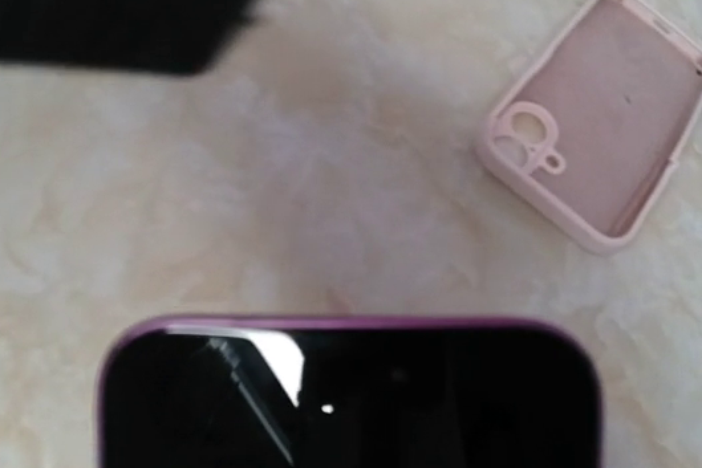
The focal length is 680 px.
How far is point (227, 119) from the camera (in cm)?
25.5
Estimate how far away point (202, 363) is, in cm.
8.7
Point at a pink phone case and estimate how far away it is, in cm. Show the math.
Pixel: (587, 135)
Opposite edges: (537, 62), (672, 172)
Span in pixels = √((672 - 537)² + (172 - 62)²) = 174 px
Real span ≈ 7.8 cm
Depth = focal length × real span / span in pixels = 680 × 7.8 / 174 = 30.5 cm
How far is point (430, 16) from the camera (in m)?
0.303
